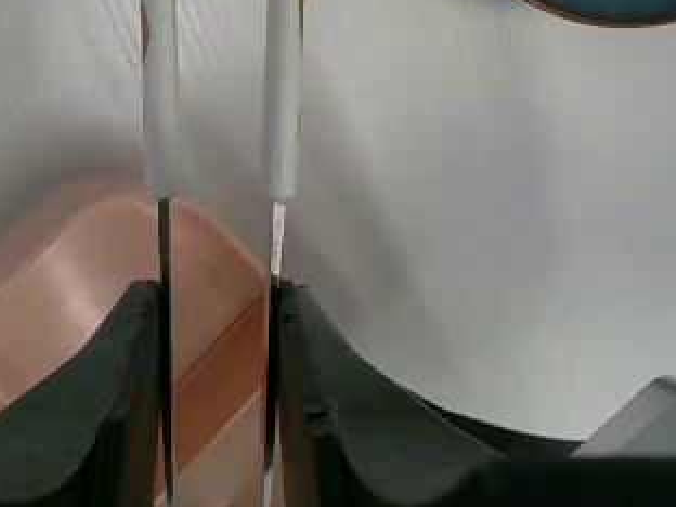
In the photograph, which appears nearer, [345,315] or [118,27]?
[118,27]

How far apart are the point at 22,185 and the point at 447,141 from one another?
0.160m

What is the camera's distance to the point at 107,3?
260 mm

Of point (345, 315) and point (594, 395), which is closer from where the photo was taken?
point (345, 315)

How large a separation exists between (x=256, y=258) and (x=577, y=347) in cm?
16.8

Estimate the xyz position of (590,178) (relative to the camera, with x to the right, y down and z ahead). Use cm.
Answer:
(10.4, -3.2, 36.6)

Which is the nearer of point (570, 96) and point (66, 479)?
point (66, 479)

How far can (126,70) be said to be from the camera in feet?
0.889

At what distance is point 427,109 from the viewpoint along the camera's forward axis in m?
0.322

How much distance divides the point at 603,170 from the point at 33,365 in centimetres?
24.3

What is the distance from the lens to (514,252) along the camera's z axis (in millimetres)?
366

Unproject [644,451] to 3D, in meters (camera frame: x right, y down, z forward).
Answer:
(0.062, 0.040, 0.182)

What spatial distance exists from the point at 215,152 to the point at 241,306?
0.061 meters

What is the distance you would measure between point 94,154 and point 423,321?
15.6cm

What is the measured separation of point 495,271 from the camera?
36.6 cm

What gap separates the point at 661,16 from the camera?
1.020 ft

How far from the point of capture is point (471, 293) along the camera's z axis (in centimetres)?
36.5

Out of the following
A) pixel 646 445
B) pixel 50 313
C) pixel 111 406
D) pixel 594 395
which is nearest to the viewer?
pixel 111 406

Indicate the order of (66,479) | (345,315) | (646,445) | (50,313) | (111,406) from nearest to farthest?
1. (66,479)
2. (111,406)
3. (646,445)
4. (50,313)
5. (345,315)

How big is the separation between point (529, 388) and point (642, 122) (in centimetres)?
12.8

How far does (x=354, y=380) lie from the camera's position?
10.0 centimetres

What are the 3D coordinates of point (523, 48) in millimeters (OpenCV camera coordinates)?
(70, -79, 328)

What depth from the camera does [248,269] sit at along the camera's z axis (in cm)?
31.3
